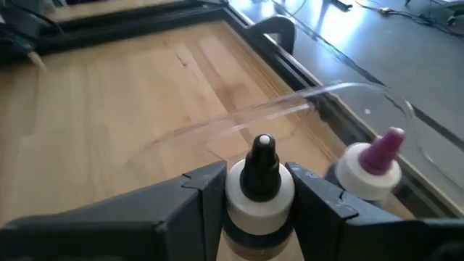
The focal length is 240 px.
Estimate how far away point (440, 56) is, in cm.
188.2
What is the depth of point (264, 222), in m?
0.08
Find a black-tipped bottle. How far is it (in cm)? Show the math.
Pixel: (259, 180)
Edge pixels: (243, 168), (278, 168)
Apparent size = 278 − 243 = 35 px
Actual size ≈ 1.3 cm
Depth = focal length × actual size ÷ apparent size = 240 × 1.3 ÷ 35 = 8.9 cm
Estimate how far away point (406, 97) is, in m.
1.55
